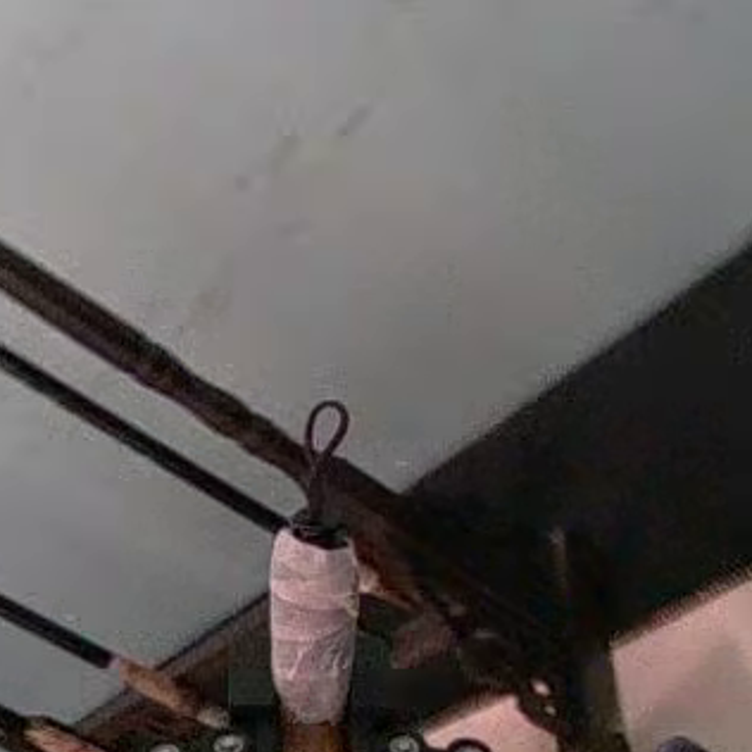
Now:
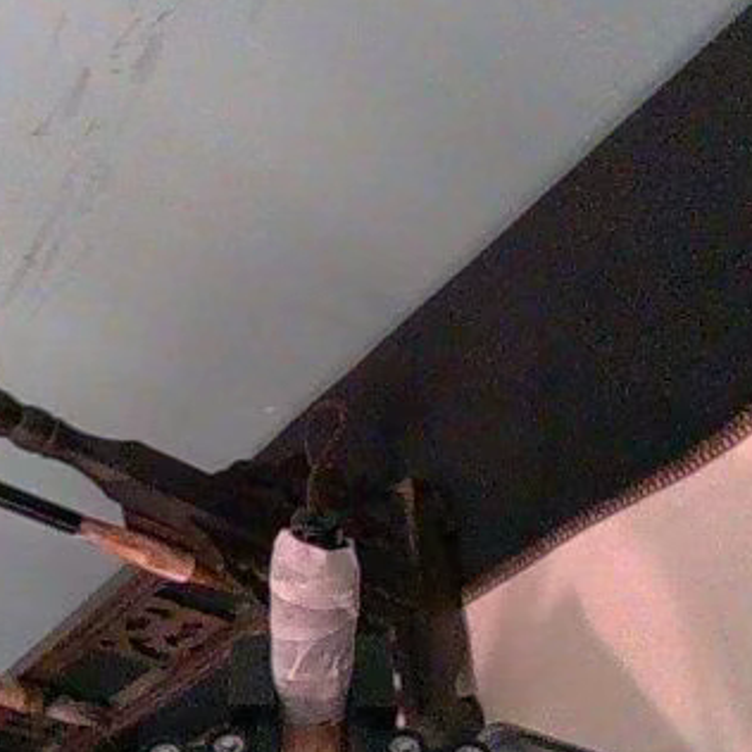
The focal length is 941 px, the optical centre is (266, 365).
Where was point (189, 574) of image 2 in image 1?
[371, 587]
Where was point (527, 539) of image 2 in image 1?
[681, 591]
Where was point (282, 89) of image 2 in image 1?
[469, 162]
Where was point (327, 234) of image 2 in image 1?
[487, 299]
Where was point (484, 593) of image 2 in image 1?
[635, 639]
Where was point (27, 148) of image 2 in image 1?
[227, 196]
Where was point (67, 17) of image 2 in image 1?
[288, 84]
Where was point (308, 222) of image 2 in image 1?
[472, 286]
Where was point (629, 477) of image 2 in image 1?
out of view
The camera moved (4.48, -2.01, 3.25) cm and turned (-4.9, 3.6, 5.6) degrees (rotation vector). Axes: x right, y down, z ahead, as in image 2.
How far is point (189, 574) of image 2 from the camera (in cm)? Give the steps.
In image 1: (371, 587)
Lens distortion: small
Without the rotation = (371, 587) rotated by (4.9, -3.6, -5.6) degrees = (327, 494)
Parallax in x = 327 − 189 = 138 px
Pixels from centre = 327 − 266 = 61 px
Depth = (focal length × move right − pixels from centre × move ahead) ÷ parallax = (941 × 4.48 − 61 × 3.25) ÷ 138 = (4215.68 − 198.25) ÷ 138 = 4017.43 ÷ 138 = 29.1 cm
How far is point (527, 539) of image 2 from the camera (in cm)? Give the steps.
In image 1: (681, 591)
Lens distortion: small
Without the rotation = (681, 591) rotated by (4.9, -3.6, -5.6) degrees = (622, 466)
Parallax in x = 622 − 527 = 95 px
Pixels from centre = 622 − 266 = 356 px
Depth = (focal length × move right − pixels from centre × move ahead) ÷ parallax = (941 × 4.48 − 356 × 3.25) ÷ 95 = (4215.68 − 1157) ÷ 95 = 3058.68 ÷ 95 = 32.2 cm
